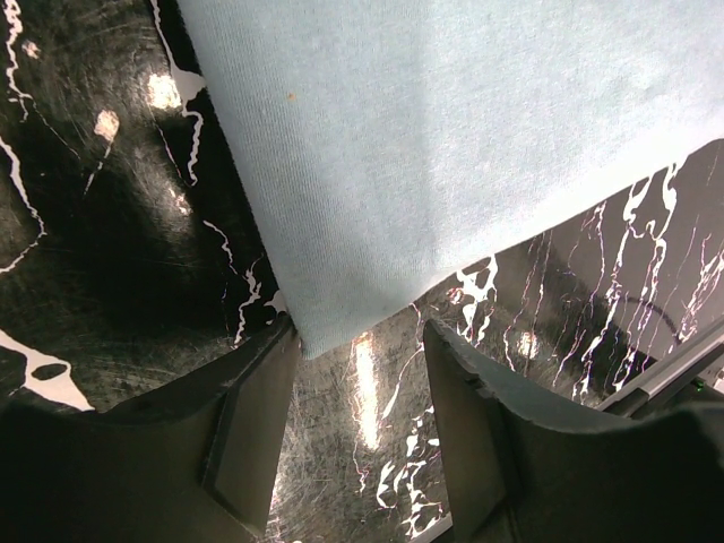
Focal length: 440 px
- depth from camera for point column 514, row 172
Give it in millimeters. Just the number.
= 153
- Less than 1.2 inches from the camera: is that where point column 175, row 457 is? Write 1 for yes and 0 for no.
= 0
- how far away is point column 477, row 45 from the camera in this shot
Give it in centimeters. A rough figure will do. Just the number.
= 13
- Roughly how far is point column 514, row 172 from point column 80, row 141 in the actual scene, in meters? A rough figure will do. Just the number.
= 0.13
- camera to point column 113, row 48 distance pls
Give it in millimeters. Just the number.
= 96
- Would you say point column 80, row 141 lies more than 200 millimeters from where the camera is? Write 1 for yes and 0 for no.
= 0
